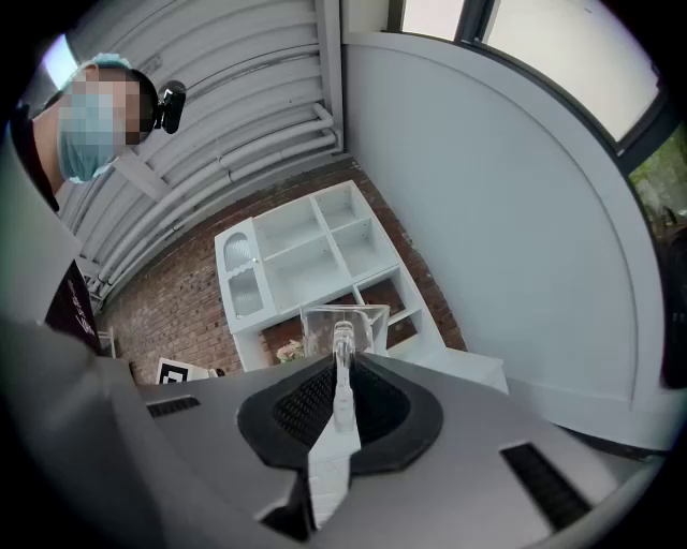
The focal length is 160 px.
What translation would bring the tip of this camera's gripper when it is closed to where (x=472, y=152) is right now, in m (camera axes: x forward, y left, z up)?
(0.352, -0.519, 0.537)

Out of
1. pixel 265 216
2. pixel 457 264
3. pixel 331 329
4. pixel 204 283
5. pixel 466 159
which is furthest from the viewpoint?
pixel 204 283

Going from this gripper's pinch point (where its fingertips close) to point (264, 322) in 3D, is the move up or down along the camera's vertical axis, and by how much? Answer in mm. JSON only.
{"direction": "down", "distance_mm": 210}

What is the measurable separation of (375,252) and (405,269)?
13.21 inches

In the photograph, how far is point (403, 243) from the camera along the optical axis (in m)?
1.230

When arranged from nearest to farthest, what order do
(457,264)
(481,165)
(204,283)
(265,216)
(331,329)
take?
(331,329) → (481,165) → (457,264) → (265,216) → (204,283)

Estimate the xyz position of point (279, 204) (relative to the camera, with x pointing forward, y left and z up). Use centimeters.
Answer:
(139.6, 61.7, 64.8)

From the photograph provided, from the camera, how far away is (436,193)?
0.775 m

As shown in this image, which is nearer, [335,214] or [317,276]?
[317,276]

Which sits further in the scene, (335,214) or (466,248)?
(335,214)

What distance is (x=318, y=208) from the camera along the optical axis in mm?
967

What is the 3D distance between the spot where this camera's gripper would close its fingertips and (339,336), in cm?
1.0

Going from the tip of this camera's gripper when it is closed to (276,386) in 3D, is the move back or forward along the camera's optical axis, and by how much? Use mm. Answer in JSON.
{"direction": "back", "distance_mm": 47}

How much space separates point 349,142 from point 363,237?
1.185m

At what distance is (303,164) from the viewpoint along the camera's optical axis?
57.81 inches

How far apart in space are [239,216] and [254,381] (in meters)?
1.765

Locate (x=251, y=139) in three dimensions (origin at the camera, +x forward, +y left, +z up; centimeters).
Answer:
(100.4, 77.5, 110.5)

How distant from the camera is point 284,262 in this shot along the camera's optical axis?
99.9 centimetres

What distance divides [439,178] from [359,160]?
1066 mm

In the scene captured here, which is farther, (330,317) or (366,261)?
(366,261)

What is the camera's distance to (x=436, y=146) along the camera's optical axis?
605 mm

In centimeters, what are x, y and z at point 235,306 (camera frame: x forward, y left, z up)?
(79.8, 61.4, -18.6)

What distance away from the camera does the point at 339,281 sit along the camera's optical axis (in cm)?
108.2

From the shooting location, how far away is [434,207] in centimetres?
84.2

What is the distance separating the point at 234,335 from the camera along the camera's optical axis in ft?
2.508

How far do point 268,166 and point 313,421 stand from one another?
1770 mm

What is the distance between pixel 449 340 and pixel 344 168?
1.804 m
